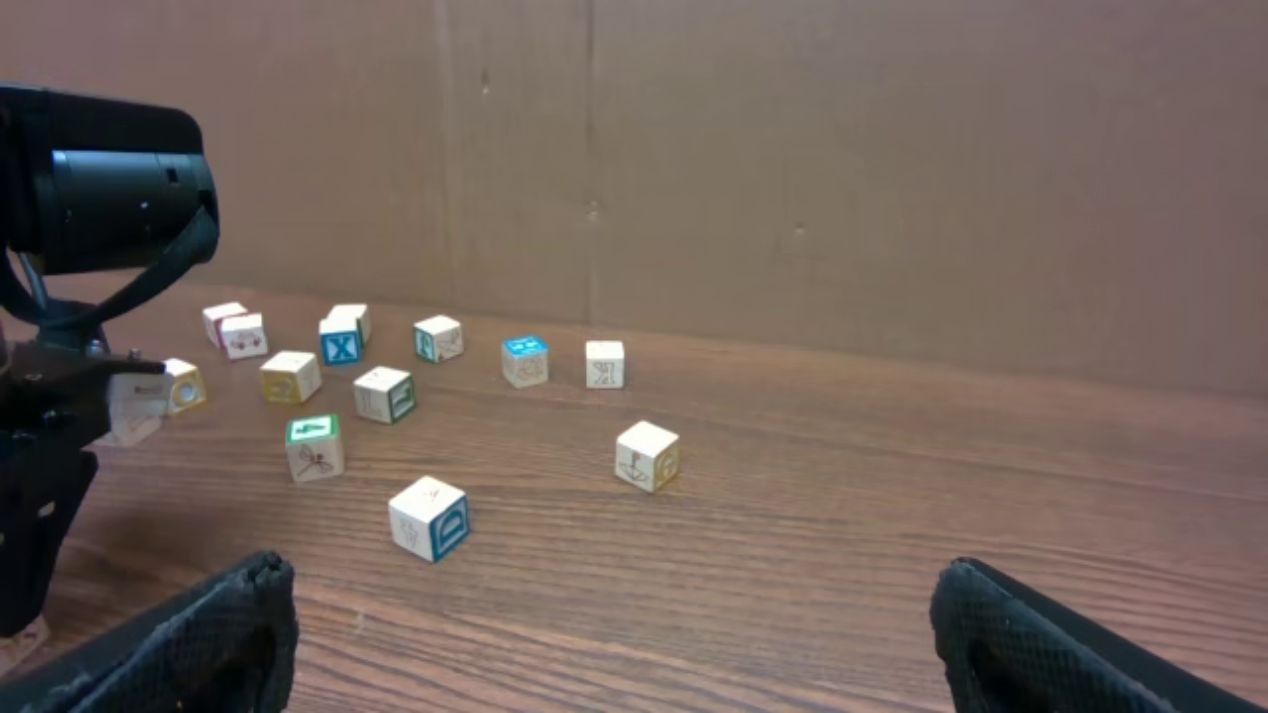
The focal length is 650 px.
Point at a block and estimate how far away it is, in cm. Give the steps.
Pixel: (428, 513)
Edges: (392, 497), (463, 536)
Size in the image = sqrt((463 - 392)^2 + (536 - 497)^2) = 81 px
True size ≈ 4.4 cm
Distance = focal length * true size / size in the image = 650 * 4.4 / 81 = 35.3 cm
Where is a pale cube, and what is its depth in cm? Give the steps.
Pixel: (314, 442)
Edges: (308, 418), (320, 479)
Size in the image = sqrt((320 - 308)^2 + (479 - 418)^2) = 62 px
True size ≈ 3.9 cm
Distance = focal length * true size / size in the image = 650 * 3.9 / 62 = 40.9 cm
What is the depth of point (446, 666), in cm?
29.2
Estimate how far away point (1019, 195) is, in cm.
53.0
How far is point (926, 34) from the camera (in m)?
0.498
